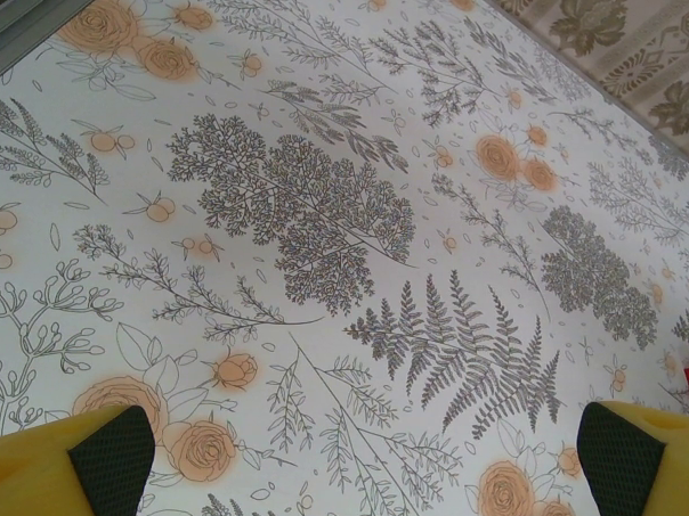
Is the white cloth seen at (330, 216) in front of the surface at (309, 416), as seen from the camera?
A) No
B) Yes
A)
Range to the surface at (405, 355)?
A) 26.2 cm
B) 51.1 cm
A)
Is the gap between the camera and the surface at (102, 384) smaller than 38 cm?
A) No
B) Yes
B)
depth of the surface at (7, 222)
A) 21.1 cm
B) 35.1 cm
A)
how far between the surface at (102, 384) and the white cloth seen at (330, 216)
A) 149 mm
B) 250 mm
A)
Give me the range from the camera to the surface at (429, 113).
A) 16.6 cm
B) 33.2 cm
B)
